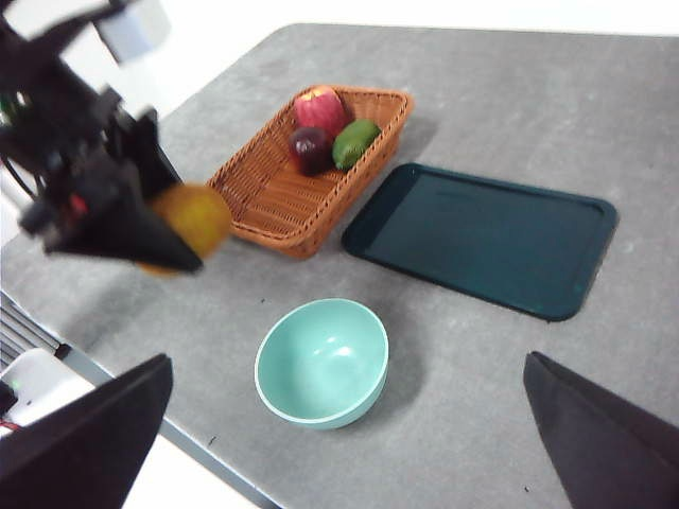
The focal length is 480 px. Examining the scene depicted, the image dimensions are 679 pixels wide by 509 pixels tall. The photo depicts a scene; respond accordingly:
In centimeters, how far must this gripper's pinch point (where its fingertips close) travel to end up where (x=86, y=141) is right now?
25.6

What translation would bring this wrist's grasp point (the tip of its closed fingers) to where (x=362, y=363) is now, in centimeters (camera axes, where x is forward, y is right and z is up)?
(32.0, 1.2, -7.3)

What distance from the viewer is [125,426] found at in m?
0.10

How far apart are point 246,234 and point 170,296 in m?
0.14

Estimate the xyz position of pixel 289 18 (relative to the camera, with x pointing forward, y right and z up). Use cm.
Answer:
(105.7, -13.0, 51.7)

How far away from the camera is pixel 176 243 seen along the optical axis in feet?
1.05

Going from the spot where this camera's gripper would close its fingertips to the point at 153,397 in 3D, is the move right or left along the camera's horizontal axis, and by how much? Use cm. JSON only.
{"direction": "left", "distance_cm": 4.7}

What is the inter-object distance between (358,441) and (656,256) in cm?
33.1

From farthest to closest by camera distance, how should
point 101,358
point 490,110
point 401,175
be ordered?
point 490,110 > point 401,175 > point 101,358

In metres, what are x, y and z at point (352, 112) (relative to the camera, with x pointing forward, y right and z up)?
(0.693, 0.007, 0.203)

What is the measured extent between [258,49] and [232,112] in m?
0.24

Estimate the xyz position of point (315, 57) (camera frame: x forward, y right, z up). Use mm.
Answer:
(922, -63, 376)

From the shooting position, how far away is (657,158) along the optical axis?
542 mm

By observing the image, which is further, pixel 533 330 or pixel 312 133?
pixel 312 133

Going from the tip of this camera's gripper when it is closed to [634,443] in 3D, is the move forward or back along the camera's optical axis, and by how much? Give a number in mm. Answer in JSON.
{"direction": "back", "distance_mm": 42}

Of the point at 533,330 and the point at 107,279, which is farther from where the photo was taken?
the point at 107,279

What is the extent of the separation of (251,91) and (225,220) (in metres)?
0.61

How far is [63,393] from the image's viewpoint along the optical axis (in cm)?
52.3

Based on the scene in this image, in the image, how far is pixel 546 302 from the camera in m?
0.45

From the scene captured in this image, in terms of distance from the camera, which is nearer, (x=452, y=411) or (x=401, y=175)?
(x=452, y=411)

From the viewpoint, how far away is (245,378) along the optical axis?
0.48m

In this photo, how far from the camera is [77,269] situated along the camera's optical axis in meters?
0.66

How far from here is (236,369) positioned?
0.49m

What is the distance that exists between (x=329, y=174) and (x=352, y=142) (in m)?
0.06

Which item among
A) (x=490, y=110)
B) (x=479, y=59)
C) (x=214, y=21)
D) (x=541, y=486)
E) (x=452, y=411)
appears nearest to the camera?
(x=541, y=486)

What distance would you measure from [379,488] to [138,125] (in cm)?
33.2

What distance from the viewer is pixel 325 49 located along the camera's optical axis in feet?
3.07
